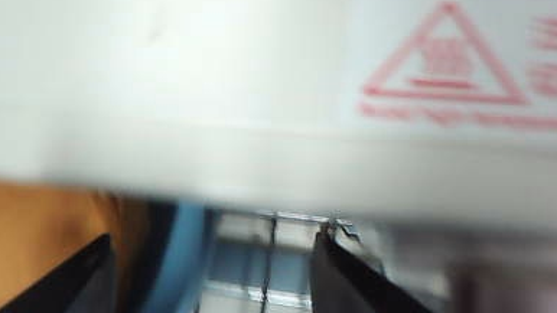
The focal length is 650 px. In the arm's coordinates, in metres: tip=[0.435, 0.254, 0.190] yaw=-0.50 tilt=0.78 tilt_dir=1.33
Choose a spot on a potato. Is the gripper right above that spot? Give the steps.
Potato: pixel (15, 230)
Spot straight below the gripper: (213, 251)
Error right in the picture ≈ -0.062 m
Error up in the picture ≈ 0.014 m
Picture right, in the arm's axes = (cos(yaw), sin(yaw)) = (cos(-0.50), sin(-0.50)) = (0.878, -0.479)
Picture up, in the arm's axes = (-sin(yaw), cos(yaw)) = (0.479, 0.878)
Move = error right × picture right + error up × picture up = -0.062 × (0.878, -0.479) + 0.014 × (0.479, 0.878) = (-0.048, 0.042) m
Goal = tip + move = (0.435, 0.254) + (-0.048, 0.042) = (0.387, 0.296) m
Length of the move = √((-0.048)² + 0.042²) = 0.064 m
Lined up (within 0.02 m)? 0.064 ≥ 0.02, so no
